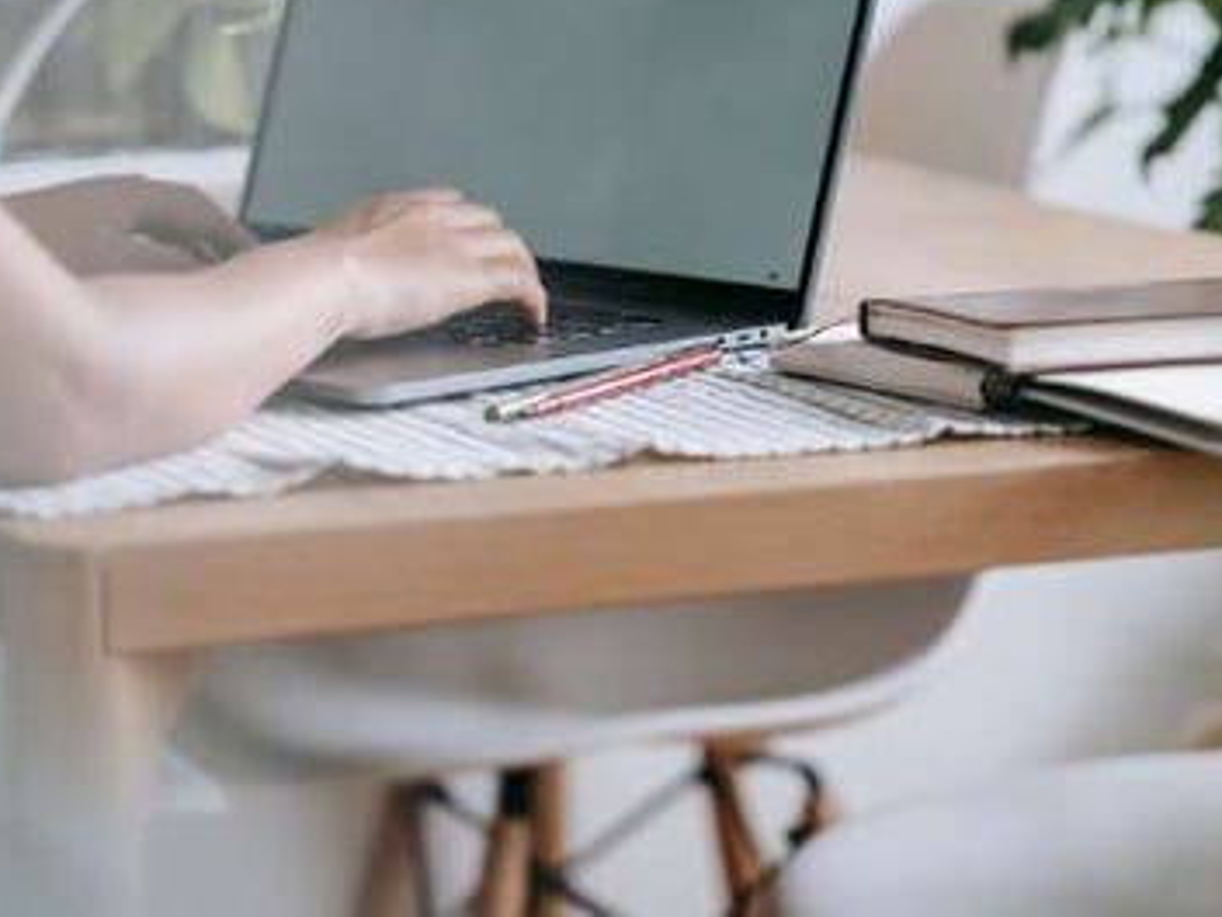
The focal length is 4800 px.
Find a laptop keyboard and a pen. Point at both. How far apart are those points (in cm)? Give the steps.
Laptop keyboard: pixel (557, 328), depth ~ 199.3 cm
Pen: pixel (609, 383), depth ~ 189.3 cm
Gap across the image ~ 2.9 cm
Depth gap = 199.3 - 189.3 = 10.0 cm
Straight-line distance = sqrt(gap across the image**2 + depth gap**2) = sqrt(2.9**2 + 10.0**2) = 10.4 cm
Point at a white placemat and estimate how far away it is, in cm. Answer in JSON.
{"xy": [394, 439], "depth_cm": 179.2}
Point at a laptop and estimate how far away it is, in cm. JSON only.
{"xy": [581, 43], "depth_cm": 214.7}
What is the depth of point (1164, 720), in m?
3.20
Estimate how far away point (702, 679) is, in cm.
250.1
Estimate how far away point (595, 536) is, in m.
1.72
